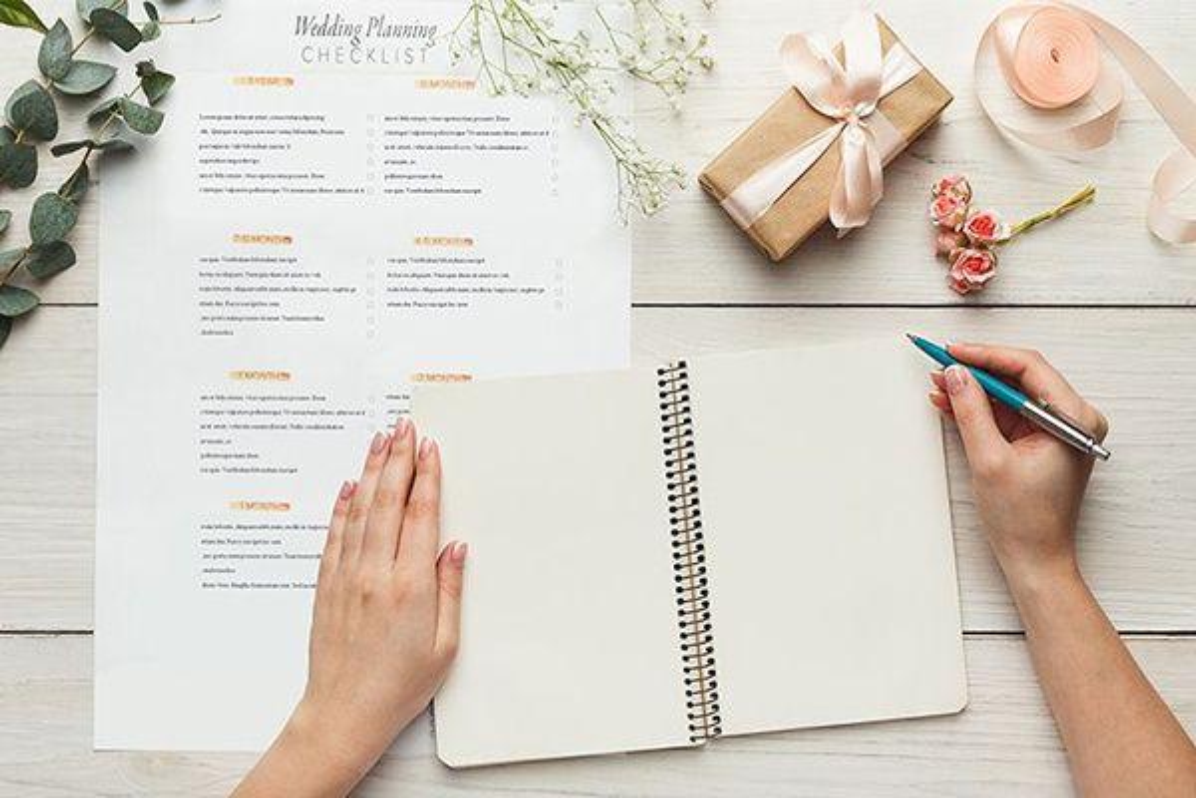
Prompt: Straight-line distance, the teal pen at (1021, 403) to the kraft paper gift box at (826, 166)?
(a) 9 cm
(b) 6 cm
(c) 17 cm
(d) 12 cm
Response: (c)

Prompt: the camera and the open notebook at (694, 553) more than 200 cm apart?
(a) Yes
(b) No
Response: (b)

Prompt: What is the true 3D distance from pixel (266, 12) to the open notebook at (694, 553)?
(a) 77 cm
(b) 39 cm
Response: (b)

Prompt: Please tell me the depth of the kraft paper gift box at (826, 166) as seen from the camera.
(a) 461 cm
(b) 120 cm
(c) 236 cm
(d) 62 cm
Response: (b)

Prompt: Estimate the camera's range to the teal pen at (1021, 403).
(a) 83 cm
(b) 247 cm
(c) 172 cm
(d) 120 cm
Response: (d)

